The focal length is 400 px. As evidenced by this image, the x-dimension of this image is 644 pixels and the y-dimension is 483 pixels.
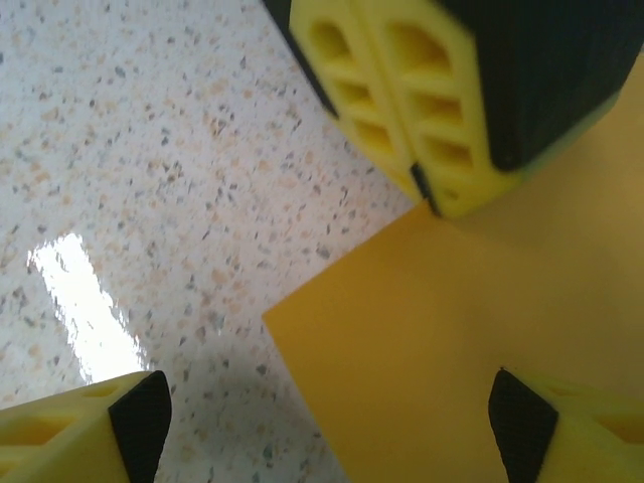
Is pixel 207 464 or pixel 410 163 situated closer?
pixel 410 163

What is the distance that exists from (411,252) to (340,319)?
0.101 ft

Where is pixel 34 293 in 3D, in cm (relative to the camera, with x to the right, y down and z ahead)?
(-8.6, 1.4, 11.6)

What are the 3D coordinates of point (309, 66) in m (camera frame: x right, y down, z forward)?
(-0.003, -0.037, 0.082)

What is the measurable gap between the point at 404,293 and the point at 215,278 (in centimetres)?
5.8

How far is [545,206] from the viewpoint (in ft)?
0.422

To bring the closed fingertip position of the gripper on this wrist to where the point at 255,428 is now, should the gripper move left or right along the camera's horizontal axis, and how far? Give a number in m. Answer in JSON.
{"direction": "left", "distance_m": 0.021}

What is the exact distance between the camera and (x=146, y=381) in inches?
3.33

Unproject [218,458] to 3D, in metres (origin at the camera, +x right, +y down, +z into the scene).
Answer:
(-0.030, 0.061, 0.112)

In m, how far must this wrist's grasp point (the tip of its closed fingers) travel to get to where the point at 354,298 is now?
0.035

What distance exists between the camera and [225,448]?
112 mm

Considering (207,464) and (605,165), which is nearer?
(207,464)

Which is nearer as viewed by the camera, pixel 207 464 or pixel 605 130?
pixel 207 464

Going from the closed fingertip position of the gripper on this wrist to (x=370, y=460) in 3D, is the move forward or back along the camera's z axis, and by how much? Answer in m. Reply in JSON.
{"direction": "forward", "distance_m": 0.020}

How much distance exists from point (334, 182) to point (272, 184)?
0.066ft

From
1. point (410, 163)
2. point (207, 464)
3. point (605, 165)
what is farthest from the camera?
point (605, 165)

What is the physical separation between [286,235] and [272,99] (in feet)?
0.155

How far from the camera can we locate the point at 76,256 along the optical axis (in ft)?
0.390

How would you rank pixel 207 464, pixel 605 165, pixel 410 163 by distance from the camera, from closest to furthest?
pixel 410 163, pixel 207 464, pixel 605 165

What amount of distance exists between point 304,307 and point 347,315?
13mm

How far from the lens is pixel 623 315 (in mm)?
123

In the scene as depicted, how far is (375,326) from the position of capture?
0.394 ft

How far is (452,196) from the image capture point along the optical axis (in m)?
0.089

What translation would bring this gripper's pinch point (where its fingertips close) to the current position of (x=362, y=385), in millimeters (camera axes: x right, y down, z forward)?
(10, 7, 24)

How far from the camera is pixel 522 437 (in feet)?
0.263

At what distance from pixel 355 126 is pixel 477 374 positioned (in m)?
0.082

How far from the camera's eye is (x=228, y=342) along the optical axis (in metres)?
0.117
